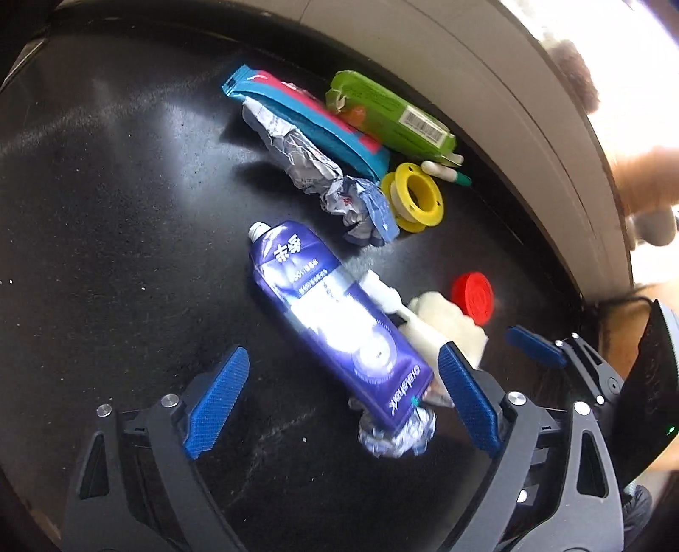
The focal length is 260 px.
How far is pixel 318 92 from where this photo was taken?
19.8 cm

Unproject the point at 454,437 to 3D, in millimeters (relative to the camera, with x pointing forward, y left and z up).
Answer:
(201, -111, -156)

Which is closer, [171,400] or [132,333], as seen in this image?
[171,400]

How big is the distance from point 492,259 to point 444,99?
0.18m

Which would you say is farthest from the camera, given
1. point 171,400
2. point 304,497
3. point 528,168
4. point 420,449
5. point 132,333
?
point 528,168

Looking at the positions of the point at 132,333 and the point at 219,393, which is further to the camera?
the point at 132,333

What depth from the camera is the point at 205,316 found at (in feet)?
0.45

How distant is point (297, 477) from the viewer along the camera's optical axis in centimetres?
13.8

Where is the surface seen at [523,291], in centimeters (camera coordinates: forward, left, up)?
(28.9, -24.7, -2.1)

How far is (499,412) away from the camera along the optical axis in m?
0.06

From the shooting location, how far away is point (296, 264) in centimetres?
13.8

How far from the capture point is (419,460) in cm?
18.0

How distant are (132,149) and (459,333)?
0.885 ft

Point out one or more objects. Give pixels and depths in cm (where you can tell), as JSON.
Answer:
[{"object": "crumpled foil wrapper", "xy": [397, 437], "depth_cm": 14.0}, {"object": "crumpled silver-blue wrapper", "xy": [323, 178], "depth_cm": 15.4}, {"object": "pale tiled wall", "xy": [488, 77], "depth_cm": 15.1}, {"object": "flattened blue tube", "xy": [335, 327], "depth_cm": 13.7}, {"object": "black counter", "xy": [106, 238]}, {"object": "green carton", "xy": [391, 115], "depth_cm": 17.0}]

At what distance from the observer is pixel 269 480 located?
130 mm

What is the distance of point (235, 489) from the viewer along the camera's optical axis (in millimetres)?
119

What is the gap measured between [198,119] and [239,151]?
0.154 ft

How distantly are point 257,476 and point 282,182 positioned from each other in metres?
0.20
